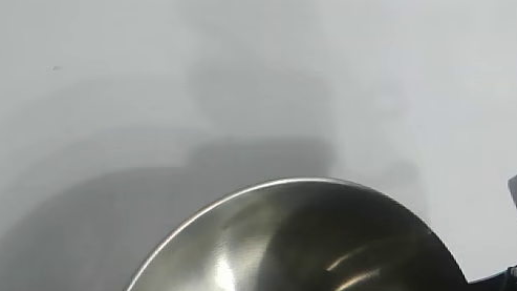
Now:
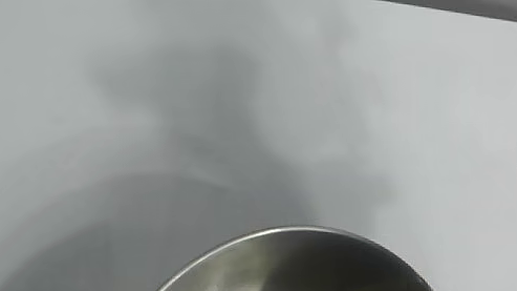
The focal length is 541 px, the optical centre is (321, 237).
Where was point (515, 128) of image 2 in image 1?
out of view
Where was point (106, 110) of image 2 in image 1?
[109, 54]
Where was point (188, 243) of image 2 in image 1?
[195, 194]
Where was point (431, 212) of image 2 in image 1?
[444, 167]
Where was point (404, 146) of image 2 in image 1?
[418, 98]
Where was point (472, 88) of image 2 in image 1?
[490, 37]
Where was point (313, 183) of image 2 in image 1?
[323, 135]
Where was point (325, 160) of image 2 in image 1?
[336, 111]
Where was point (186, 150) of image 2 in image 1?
[192, 98]
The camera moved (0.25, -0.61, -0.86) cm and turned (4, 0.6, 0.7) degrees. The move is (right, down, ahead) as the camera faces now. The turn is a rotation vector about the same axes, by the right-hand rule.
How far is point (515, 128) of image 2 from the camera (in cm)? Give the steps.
In image 1: out of view, so can't triangulate
Depth ~ 47.0 cm
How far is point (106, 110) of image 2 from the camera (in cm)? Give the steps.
In image 1: (109, 54)
Lens distortion: small
Corrected for the turn = (109, 54) rotated by (-4, -0.6, -0.7) degrees = (105, 97)
Parallax in y = 97 - 110 = -13 px
Pixels from centre = 97 - 237 = -140 px
Depth = (focal length * move down - pixels from centre * move ahead) / parallax = (541 * (-0.61) - (-140) * (-0.86)) / (-13) = (-330.01 - 120.4) / (-13) = -450.41 / (-13) = 34.6 cm
